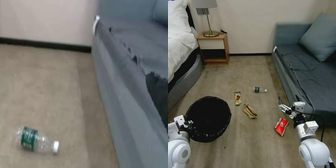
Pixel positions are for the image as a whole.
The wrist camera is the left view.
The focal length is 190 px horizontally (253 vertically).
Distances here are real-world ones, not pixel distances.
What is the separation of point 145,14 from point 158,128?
44.07 inches

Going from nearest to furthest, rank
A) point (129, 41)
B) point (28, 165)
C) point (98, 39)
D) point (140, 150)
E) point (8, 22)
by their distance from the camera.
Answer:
point (140, 150)
point (28, 165)
point (129, 41)
point (98, 39)
point (8, 22)

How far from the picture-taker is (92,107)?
106.7 cm

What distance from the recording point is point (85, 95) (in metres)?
1.148

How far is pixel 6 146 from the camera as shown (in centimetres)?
74.1

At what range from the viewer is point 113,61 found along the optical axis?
86.9cm

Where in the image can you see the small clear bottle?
(37, 140)

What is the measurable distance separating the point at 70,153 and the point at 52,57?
82.1 cm

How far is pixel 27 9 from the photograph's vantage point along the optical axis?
153.3 cm

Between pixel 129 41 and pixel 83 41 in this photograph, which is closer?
pixel 129 41

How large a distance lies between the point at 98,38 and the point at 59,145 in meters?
0.610

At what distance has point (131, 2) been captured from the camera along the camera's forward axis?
4.718 feet

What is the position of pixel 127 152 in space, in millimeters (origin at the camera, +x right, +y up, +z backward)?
(135, -164, -648)

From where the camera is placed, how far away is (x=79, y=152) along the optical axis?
794mm

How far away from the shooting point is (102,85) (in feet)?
3.440

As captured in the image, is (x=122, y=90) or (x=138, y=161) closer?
(x=138, y=161)

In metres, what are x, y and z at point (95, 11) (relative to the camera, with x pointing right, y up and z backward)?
(0.089, 0.445, -1.593)

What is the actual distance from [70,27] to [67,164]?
1.056 metres
